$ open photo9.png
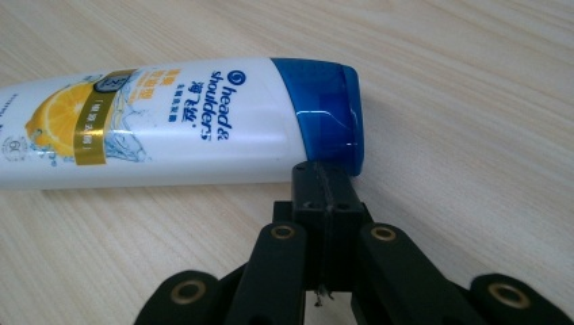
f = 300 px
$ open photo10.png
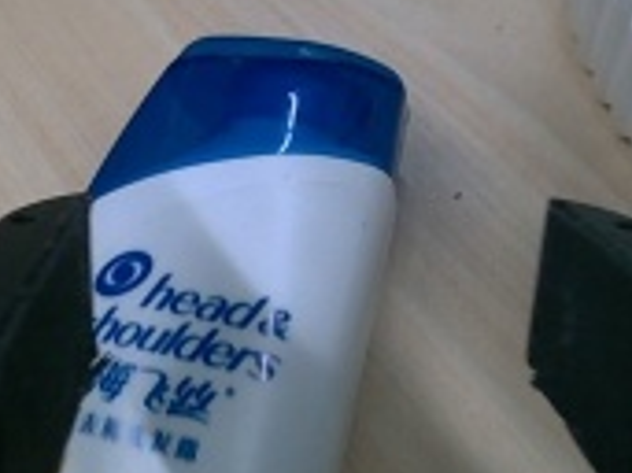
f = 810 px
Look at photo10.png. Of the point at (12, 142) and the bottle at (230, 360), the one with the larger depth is the point at (12, 142).
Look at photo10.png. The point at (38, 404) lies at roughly 74 millimeters from the camera.
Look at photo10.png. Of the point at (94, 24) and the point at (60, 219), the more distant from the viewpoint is the point at (94, 24).
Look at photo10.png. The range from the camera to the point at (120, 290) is 121 millimeters.
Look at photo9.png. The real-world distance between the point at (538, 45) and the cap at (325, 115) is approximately 114 millimeters.
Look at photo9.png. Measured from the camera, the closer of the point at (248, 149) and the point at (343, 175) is the point at (343, 175).
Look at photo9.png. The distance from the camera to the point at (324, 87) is 109 millimeters.
